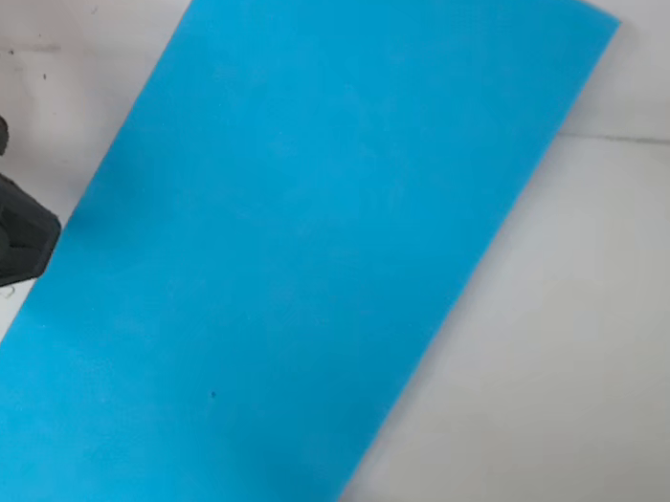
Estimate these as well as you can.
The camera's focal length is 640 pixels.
Determine whether pixel (566,282) is positioned at a distance of less than 8 cm from the camera.
Options: Yes | No
=> No
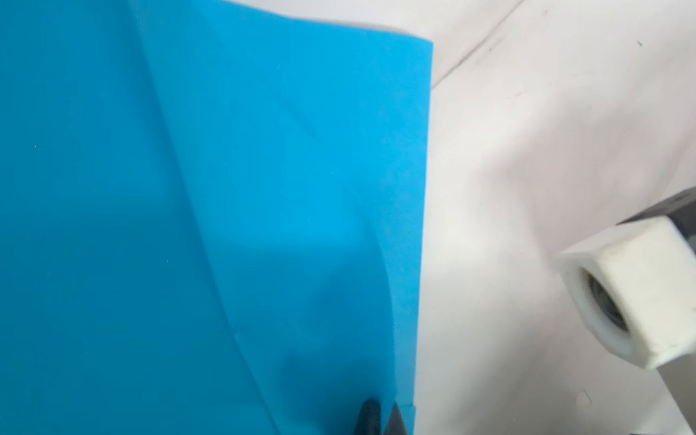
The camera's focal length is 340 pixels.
Determine whether pixel (306,131) is positioned at a distance of less than 18 cm from the camera.
Options: No | Yes
=> Yes
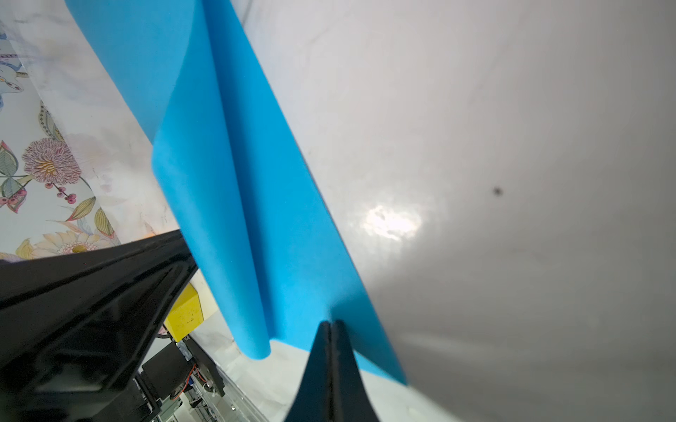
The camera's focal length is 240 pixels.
Determine whether pixel (263,151) is positioned at a distance of less than 20 cm from the camera.
Options: No | Yes
=> Yes
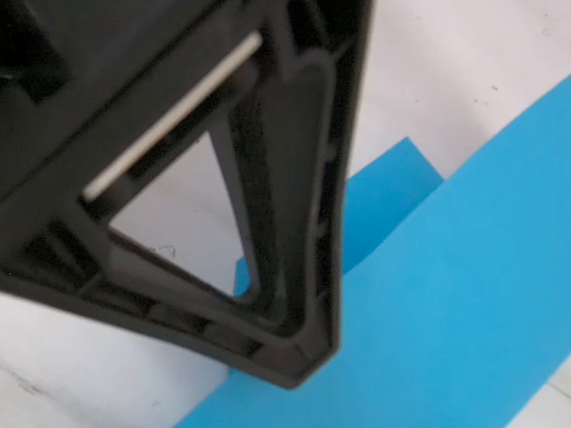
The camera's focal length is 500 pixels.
Determine whether pixel (341,95) is positioned at a distance of less than 20 cm from the camera.
Options: Yes | No
=> Yes
